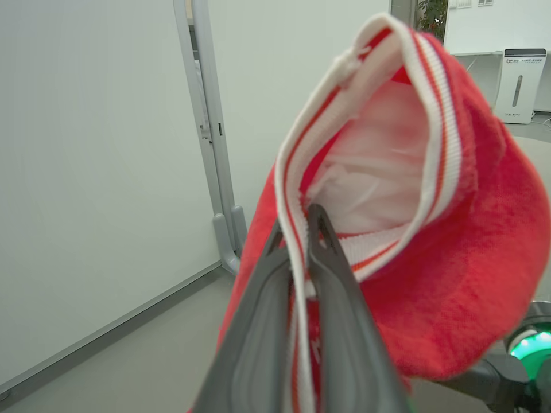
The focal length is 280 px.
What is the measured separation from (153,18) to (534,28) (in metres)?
3.53

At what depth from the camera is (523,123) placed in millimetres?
2515

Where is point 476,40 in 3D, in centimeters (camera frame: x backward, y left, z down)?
(-272.6, -215.0, -178.1)

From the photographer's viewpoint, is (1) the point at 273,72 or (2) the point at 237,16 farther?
(1) the point at 273,72

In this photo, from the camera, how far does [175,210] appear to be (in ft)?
2.48

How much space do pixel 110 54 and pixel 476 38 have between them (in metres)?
3.61

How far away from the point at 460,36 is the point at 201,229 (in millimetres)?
3558

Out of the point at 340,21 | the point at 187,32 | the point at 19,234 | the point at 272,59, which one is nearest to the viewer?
the point at 19,234

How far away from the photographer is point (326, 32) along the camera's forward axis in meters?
0.94

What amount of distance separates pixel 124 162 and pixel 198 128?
198 mm

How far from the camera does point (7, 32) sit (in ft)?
1.48

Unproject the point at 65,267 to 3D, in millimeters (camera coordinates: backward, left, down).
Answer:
(-615, 447, 131)

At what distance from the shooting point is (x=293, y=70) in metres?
0.89

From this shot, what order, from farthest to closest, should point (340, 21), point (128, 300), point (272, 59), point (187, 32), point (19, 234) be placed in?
1. point (340, 21)
2. point (272, 59)
3. point (128, 300)
4. point (187, 32)
5. point (19, 234)

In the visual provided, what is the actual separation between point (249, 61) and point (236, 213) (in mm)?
446

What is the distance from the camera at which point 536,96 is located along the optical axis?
2.37 metres

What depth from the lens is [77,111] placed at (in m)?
0.55

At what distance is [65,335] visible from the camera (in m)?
0.65

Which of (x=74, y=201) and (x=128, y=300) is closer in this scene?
(x=74, y=201)

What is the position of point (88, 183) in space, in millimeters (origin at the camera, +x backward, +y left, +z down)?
(-601, 392, -48)

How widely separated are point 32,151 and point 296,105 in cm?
71.1

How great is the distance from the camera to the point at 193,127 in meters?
0.73
